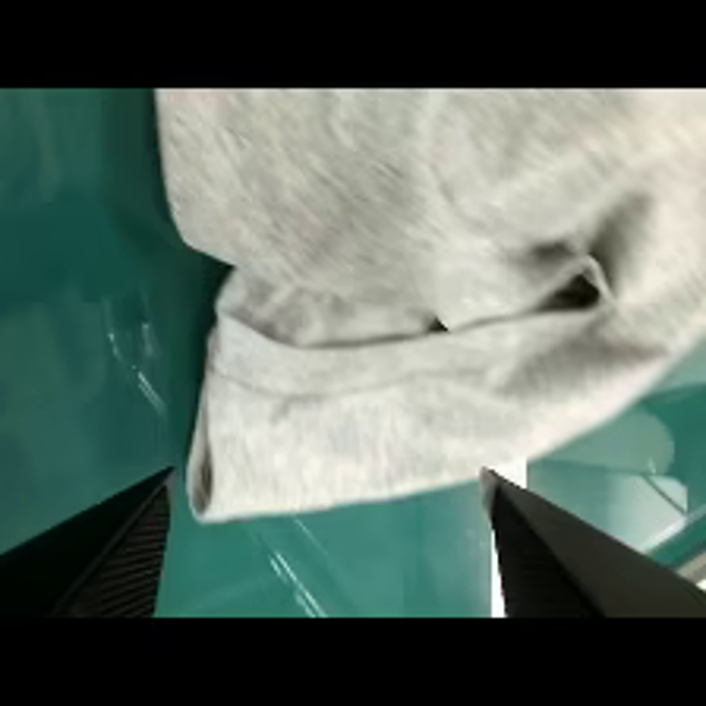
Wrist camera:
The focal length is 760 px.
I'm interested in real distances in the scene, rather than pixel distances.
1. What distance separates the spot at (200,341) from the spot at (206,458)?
3.6 cm
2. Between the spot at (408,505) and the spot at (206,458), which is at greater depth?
The spot at (408,505)
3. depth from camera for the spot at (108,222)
18.7 cm
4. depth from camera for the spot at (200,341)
21.2 cm
